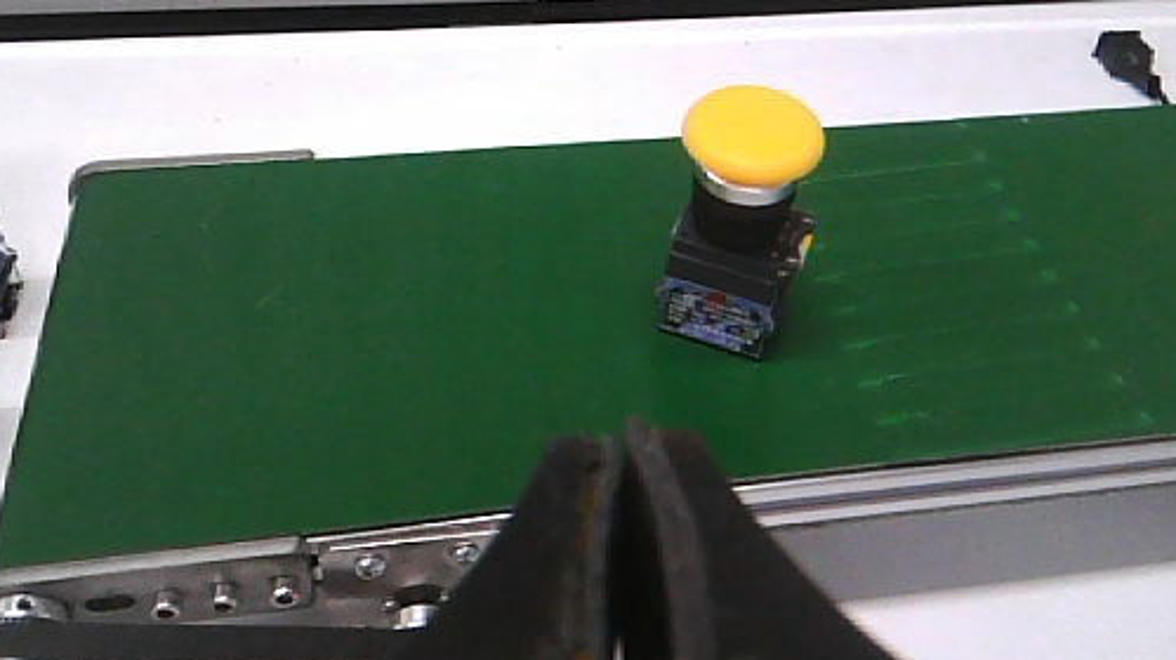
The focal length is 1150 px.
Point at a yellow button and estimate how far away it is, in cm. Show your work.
Location: (750, 133)
Endpoints: (684, 136), (823, 136)
Size in the image = 823 - 684 = 139 px
Physical size ≈ 3.6 cm
Distance from the camera = focal length × physical size / size in the image = 1150 × 3.6 / 139 = 29.8 cm
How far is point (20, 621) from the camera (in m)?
0.273
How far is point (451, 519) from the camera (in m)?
0.302
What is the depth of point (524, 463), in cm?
31.7
